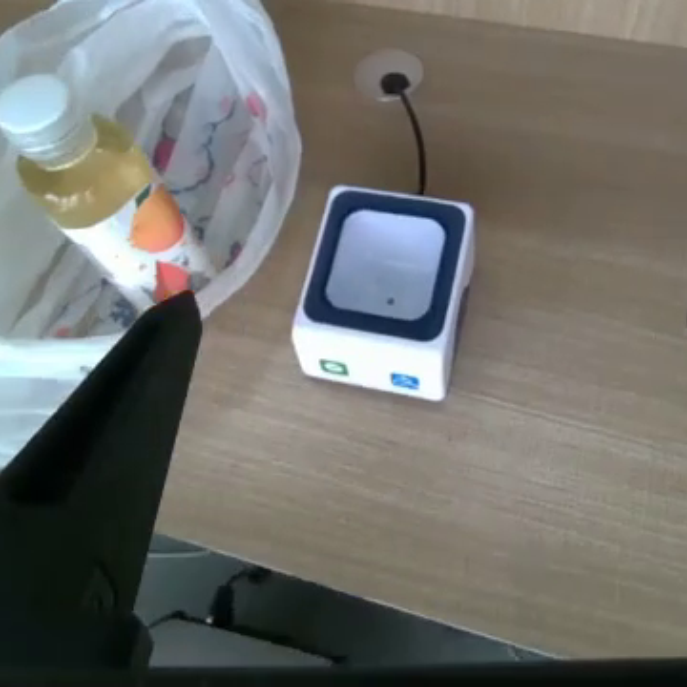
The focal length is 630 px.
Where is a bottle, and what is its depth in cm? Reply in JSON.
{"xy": [90, 180], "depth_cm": 30.9}
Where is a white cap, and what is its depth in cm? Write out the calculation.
Position in the image: (42, 123)
Edge pixels: (16, 81), (70, 162)
Size in pixels = sqrt((70 - 16)**2 + (162 - 81)**2) = 97 px
Real size ~ 4.3 cm
Distance from the camera = focal length * real size / size in pixels = 630 * 4.3 / 97 = 27.9 cm
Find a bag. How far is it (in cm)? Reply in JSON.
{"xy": [8, 315], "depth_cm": 43.0}
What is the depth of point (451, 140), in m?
0.491
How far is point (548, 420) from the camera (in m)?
0.386
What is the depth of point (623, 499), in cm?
36.2
